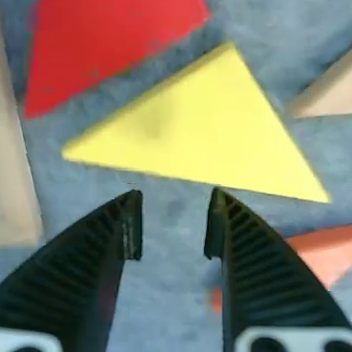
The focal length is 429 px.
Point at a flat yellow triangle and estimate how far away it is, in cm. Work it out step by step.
Position in the image: (203, 128)
Endpoints: (195, 181), (216, 47)
Apparent span = √((216 - 195)² + (181 - 47)²) = 136 px
Real span ≈ 4.8 cm
Distance from the camera = focal length · real span / apparent span = 429 · 4.8 / 136 = 15.1 cm
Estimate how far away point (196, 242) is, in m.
0.177
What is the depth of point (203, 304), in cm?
19.3
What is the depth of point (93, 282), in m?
0.088
